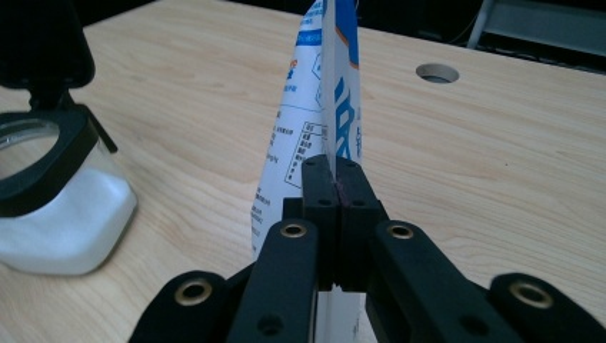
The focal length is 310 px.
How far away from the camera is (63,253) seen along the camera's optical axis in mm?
186

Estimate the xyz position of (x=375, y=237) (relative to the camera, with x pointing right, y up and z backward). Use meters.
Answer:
(0.017, -0.016, -0.073)

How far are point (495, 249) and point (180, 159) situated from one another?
0.256 m

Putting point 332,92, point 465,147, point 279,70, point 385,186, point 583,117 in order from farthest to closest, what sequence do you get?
point 279,70 → point 583,117 → point 465,147 → point 385,186 → point 332,92

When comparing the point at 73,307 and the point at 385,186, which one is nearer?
the point at 73,307

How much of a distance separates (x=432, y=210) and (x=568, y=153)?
0.144 m

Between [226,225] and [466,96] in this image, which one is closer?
[226,225]

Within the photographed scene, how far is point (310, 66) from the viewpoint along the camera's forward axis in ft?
0.376

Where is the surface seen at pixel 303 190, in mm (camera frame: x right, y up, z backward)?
(0, -5, -86)

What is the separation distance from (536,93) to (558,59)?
4.169ft

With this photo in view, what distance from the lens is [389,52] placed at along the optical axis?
409 millimetres

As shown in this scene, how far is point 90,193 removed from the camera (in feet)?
0.692

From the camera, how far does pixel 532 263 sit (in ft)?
0.645

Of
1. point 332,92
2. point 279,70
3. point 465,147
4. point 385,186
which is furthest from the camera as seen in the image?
point 279,70

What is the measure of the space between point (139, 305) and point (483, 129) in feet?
1.028

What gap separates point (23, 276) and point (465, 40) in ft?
5.908

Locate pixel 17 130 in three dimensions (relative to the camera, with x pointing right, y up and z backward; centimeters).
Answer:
(-17.7, 2.5, -19.1)

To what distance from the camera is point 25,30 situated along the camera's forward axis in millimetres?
176

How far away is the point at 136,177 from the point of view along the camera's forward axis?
265mm

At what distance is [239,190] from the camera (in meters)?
0.250

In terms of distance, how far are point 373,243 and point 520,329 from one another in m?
0.031

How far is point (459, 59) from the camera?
0.389 meters
